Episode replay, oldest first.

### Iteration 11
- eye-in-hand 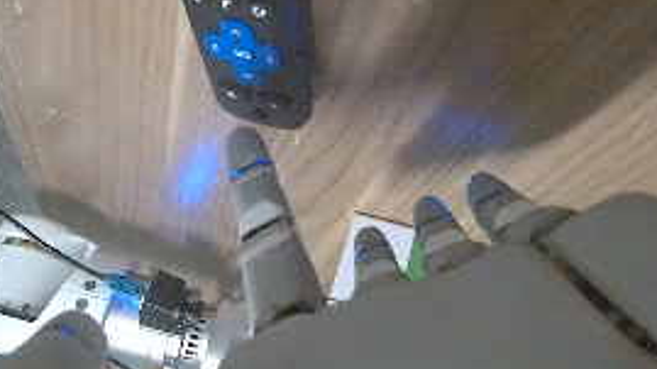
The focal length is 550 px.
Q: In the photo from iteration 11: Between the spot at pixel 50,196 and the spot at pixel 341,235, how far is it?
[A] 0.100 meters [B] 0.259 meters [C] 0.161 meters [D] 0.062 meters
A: B

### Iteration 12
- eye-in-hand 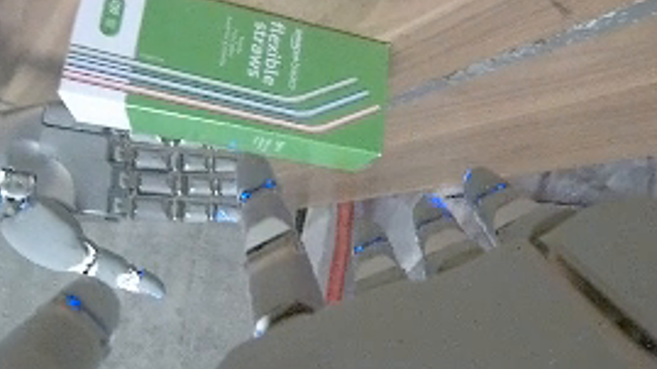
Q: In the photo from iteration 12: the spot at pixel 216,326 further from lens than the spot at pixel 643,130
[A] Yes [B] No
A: A
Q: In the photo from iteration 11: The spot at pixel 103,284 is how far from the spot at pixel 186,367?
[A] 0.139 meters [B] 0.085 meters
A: B
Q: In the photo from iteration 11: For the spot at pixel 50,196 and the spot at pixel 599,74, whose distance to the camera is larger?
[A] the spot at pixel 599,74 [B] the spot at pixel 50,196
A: B
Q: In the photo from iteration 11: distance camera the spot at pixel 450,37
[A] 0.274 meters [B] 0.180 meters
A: B
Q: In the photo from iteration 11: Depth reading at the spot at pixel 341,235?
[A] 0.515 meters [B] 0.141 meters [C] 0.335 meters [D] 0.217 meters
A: C
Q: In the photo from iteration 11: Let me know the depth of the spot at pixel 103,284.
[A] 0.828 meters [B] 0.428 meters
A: B
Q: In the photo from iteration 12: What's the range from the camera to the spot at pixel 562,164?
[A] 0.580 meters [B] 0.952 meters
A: A
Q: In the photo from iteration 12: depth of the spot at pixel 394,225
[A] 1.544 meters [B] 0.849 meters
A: B
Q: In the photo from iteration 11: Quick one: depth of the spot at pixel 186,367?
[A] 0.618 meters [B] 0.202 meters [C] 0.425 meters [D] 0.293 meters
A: C
